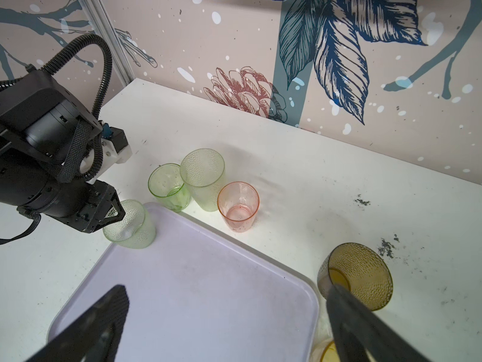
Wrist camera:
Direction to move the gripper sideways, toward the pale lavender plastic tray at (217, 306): left.
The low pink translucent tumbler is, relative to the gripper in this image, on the right.
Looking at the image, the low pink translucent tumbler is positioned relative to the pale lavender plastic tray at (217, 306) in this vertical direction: up.
